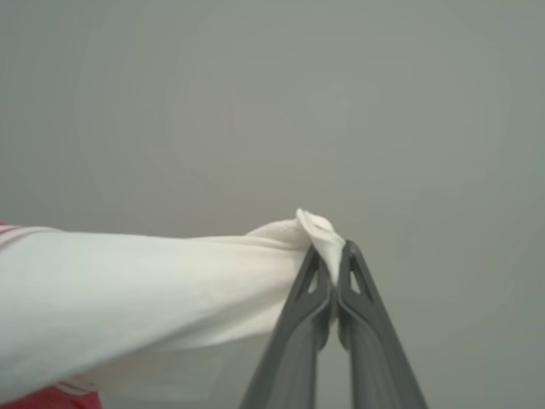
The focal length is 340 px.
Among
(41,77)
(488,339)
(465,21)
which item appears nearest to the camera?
(465,21)

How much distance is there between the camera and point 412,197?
0.36 metres

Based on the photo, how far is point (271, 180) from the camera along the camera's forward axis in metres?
0.38

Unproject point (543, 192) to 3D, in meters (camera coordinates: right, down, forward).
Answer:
(0.303, -0.014, 0.339)

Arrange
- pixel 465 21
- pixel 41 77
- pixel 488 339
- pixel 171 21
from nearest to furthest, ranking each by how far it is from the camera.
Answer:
pixel 465 21 → pixel 171 21 → pixel 41 77 → pixel 488 339

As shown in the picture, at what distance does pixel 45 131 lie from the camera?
0.39 m

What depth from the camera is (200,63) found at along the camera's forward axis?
1.119ft

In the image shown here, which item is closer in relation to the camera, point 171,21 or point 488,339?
point 171,21

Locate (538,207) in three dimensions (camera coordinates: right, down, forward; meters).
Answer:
(0.305, 0.003, 0.347)

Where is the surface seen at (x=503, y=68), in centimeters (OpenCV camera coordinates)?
(22.3, -13.3, 30.0)

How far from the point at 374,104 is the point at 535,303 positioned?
13.71 inches

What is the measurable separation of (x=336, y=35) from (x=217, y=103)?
0.13 m

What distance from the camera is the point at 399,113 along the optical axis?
1.088 ft

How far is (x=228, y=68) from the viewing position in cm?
33.9

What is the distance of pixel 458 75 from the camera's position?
310 millimetres

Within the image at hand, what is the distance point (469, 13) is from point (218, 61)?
0.782 feet

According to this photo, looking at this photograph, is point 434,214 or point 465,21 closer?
point 465,21

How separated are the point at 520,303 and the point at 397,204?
0.23m

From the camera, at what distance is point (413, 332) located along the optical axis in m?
0.45

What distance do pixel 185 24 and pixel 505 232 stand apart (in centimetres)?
41.2

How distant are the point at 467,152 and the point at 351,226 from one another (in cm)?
15.0

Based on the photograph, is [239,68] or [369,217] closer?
[239,68]

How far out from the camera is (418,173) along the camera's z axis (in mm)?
352
